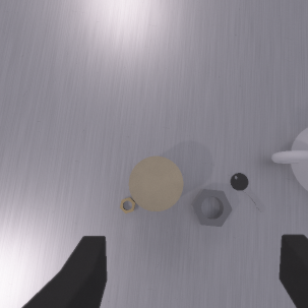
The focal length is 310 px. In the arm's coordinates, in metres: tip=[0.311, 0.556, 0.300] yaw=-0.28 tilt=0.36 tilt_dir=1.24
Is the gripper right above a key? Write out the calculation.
Key: pixel (243, 185)
Spot straight below the gripper: (166, 210)
Offset right in the picture ~ 0.090 m
Offset up in the picture ~ 0.027 m
Picture right, in the arm's axes = (cos(yaw), sin(yaw)) = (cos(-0.28), sin(-0.28)) = (0.961, -0.276)
Picture up, in the arm's axes = (-sin(yaw), cos(yaw)) = (0.276, 0.961)
Move = offset right * picture right + offset up * picture up = 0.090 * (0.961, -0.276) + 0.027 * (0.276, 0.961) = (0.094, 0.001) m
New position = tip + move = (0.311, 0.556) + (0.094, 0.001) = (0.405, 0.557) m
Length of the move = sqrt(0.094**2 + 0.001**2) = 0.094 m
Lined up (within 0.02 m)? 0.094 >= 0.02, so no
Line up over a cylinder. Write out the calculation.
Cylinder: pixel (155, 183)
Spot straight below the gripper: (166, 210)
Offset right in the picture ~ -0.013 m
Offset up in the picture ~ 0.030 m
Picture right, in the arm's axes = (cos(yaw), sin(yaw)) = (cos(-0.28), sin(-0.28)) = (0.961, -0.276)
Picture up, in the arm's axes = (-sin(yaw), cos(yaw)) = (0.276, 0.961)
Move = offset right * picture right + offset up * picture up = -0.013 * (0.961, -0.276) + 0.030 * (0.276, 0.961) = (-0.004, 0.032) m
New position = tip + move = (0.311, 0.556) + (-0.004, 0.032) = (0.307, 0.588) m
Length of the move = sqrt((-0.004)**2 + 0.032**2) = 0.032 m
Lined up before the move (within 0.02 m)? 0.032 >= 0.02, so no
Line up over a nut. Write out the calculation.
Nut: pixel (131, 201)
Spot straight below the gripper: (166, 210)
Offset right in the picture ~ -0.040 m
Offset up in the picture ~ 0.010 m
Picture right, in the arm's axes = (cos(yaw), sin(yaw)) = (cos(-0.28), sin(-0.28)) = (0.961, -0.276)
Picture up, in the arm's axes = (-sin(yaw), cos(yaw)) = (0.276, 0.961)
Move = offset right * picture right + offset up * picture up = -0.040 * (0.961, -0.276) + 0.010 * (0.276, 0.961) = (-0.036, 0.021) m
New position = tip + move = (0.311, 0.556) + (-0.036, 0.021) = (0.275, 0.577) m
Length of the move = sqrt((-0.036)**2 + 0.021**2) = 0.042 m
Lined up before the move (within 0.02 m)? 0.042 >= 0.02, so no
